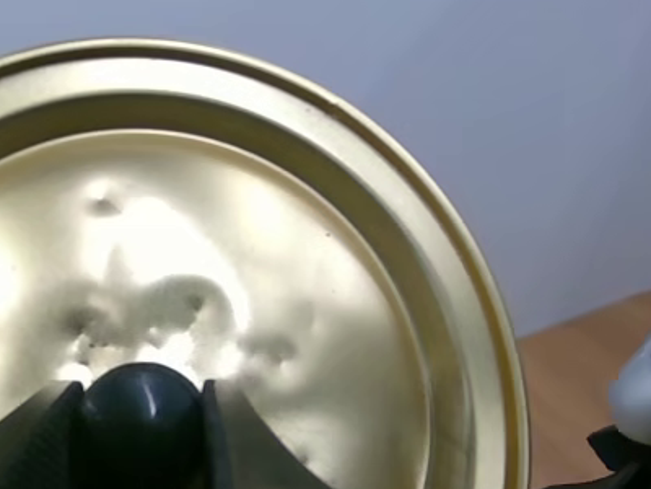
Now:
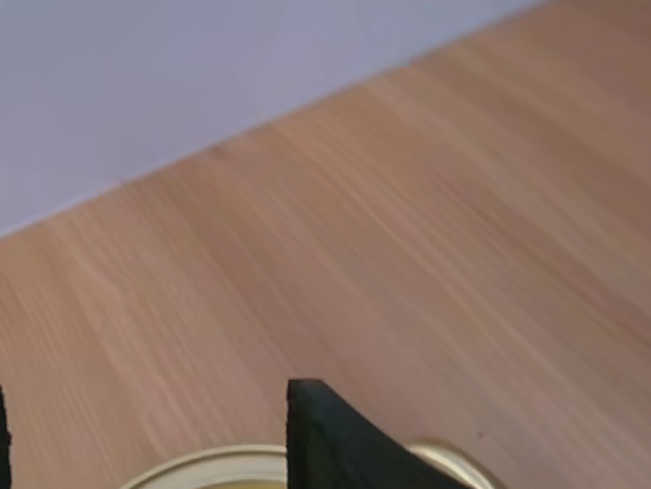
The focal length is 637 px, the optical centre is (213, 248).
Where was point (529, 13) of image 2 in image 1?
[544, 334]
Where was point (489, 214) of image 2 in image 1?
out of view
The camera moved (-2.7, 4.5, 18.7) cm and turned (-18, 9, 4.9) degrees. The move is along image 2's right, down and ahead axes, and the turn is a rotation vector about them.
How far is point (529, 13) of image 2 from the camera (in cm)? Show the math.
Match in image 1: (544, 334)
Lens distortion: small
Without the rotation = (544, 334) rotated by (18, -9, -4.9) degrees = (426, 110)
Shift in x = 426 − 529 = -103 px
Pixels from centre = 426 − 213 = 213 px
Depth = (focal length × move right − pixels from centre × move ahead) / shift = (637 × (-2.7) − 213 × 18.7) / (-103) = (-1719.9 − 3983.1) / (-103) = -5703 / (-103) = 55.4 cm
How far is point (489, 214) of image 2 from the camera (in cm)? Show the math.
Match in image 1: out of view, so can't triangulate
Depth by eye ≈ 40.2 cm
